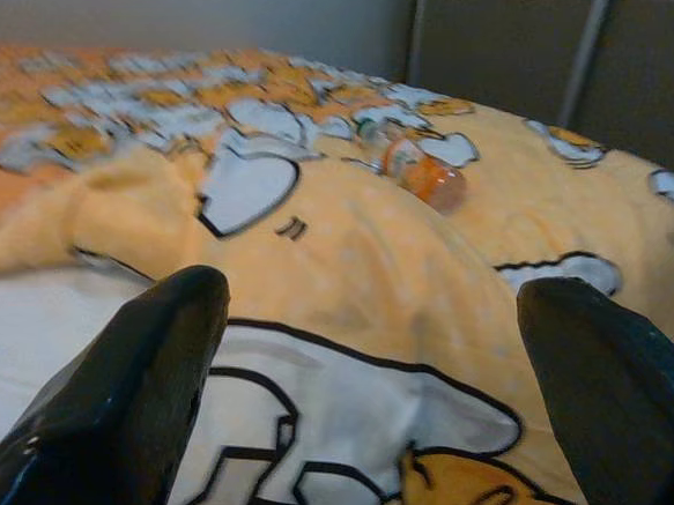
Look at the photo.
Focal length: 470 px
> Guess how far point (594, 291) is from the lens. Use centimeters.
8.8 centimeters
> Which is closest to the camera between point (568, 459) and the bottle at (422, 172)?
point (568, 459)
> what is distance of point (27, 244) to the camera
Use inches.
14.2 inches
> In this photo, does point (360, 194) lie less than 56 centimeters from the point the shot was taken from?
yes
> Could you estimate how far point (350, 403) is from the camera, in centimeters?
28.9 centimeters
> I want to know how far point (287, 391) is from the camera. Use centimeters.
27.2 centimeters
